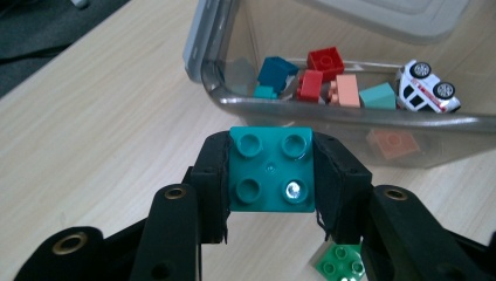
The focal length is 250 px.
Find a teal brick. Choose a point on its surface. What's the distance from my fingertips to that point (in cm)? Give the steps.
Where the fingertips would meet: at (269, 157), depth ≈ 11.4 cm
Teal brick: at (270, 153), depth ≈ 10.6 cm
Forward = object depth − fingertip depth = 10.6 − 11.4 = -0.8 cm
Right of the fingertips ≈ 0.0 cm
Down from the fingertips ≈ -0.2 cm
Straight-line distance = √(forward² + right² + down²) = √((-0.8)² + 0.0² + (-0.2)²) = 0.8 cm
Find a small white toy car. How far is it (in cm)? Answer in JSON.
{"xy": [424, 94], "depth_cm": 23.8}
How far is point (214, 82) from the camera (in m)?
0.163
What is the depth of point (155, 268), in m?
0.048
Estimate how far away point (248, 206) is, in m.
0.100
